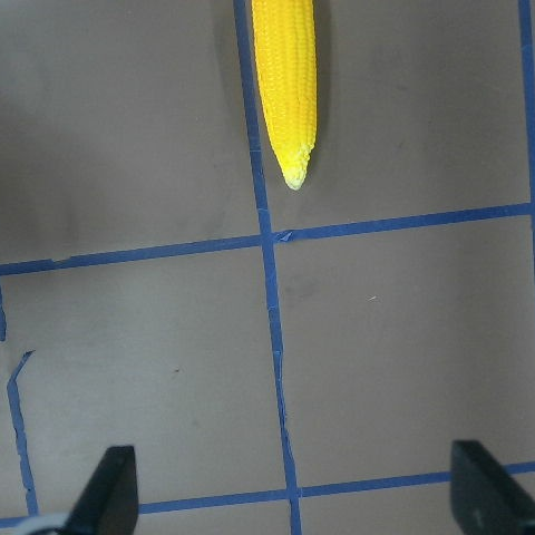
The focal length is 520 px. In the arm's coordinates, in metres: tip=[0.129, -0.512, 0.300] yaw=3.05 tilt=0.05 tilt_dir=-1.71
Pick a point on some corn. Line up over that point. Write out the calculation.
Corn: pixel (283, 22)
Spot straight below the gripper: (267, 315)
Error right in the picture ≈ 0.015 m
Error up in the picture ≈ 0.231 m
Picture right, in the arm's axes = (cos(yaw), sin(yaw)) = (cos(3.05), sin(3.05)) = (-0.996, 0.091)
Picture up, in the arm's axes = (-sin(yaw), cos(yaw)) = (-0.091, -0.996)
Move = error right * picture right + error up * picture up = 0.015 * (-0.996, 0.091) + 0.231 * (-0.091, -0.996) = (-0.036, -0.229) m
Goal = tip + move = (0.129, -0.512) + (-0.036, -0.229) = (0.093, -0.741) m
Length of the move = sqrt((-0.036)^2 + (-0.229)^2) = 0.232 m
Lined up already (within 0.02 m)? 0.232 >= 0.02, so no
